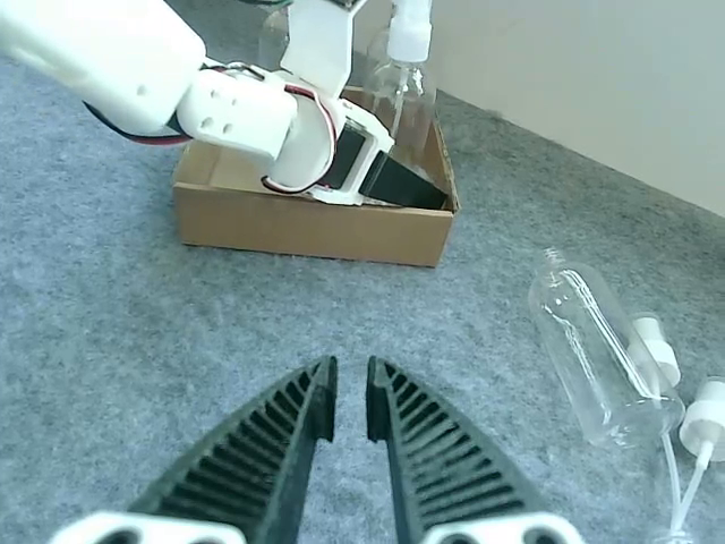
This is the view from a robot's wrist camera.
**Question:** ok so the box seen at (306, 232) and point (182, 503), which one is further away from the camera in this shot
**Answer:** box seen at (306, 232)

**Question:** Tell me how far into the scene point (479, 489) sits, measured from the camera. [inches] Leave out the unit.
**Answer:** 3.4

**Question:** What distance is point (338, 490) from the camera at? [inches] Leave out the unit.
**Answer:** 7.9

